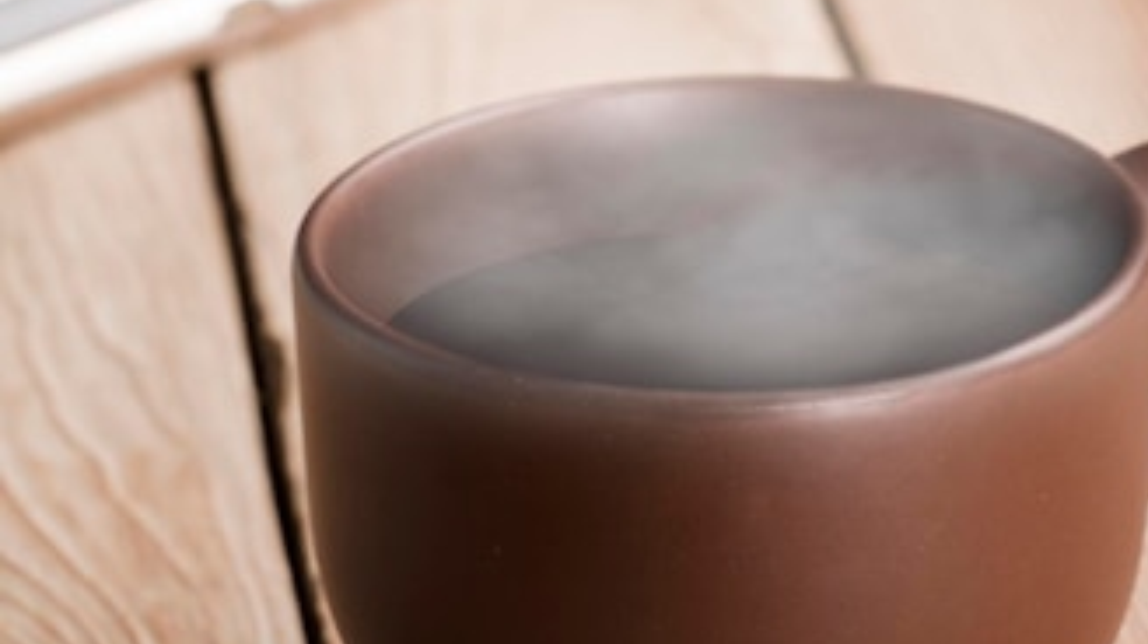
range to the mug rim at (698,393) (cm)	57
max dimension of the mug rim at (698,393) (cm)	9
